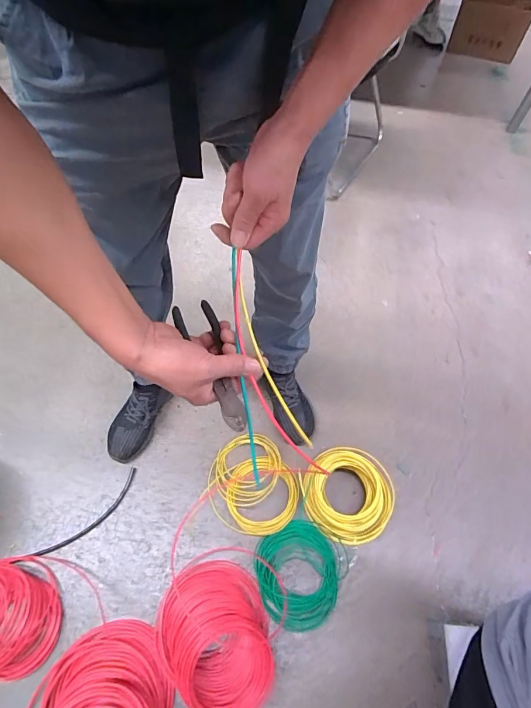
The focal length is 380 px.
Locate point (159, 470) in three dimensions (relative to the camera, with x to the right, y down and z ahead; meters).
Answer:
(-0.270, 0.299, 0.967)

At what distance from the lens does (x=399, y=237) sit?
143.4 cm

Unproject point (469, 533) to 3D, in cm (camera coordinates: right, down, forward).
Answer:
(49.8, 43.8, 92.3)

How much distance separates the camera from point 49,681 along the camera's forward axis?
74.1 cm

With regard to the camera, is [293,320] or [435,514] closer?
[293,320]

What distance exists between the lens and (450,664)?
574 millimetres

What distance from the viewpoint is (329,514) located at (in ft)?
2.858

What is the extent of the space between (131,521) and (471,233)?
148.5 cm

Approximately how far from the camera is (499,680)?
46.2 cm

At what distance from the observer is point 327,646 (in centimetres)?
80.0

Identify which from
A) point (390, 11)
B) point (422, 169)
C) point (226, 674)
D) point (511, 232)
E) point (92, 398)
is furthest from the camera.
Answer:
point (422, 169)

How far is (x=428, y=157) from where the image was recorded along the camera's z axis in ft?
5.378

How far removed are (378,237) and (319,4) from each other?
1.106 meters

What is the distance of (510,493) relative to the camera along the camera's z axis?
96.9 cm

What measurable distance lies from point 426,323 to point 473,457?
0.430 metres

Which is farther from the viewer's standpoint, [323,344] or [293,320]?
[323,344]

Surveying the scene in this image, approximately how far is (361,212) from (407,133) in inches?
20.09

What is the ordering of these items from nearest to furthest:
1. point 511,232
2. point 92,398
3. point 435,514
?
point 435,514 < point 92,398 < point 511,232

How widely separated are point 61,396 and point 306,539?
0.749 metres

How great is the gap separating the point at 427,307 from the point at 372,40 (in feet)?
3.371

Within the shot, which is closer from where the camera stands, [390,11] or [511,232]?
[390,11]

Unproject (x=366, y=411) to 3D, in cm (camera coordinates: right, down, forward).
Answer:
(28.1, 16.1, 105.3)

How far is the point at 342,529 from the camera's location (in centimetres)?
86.7
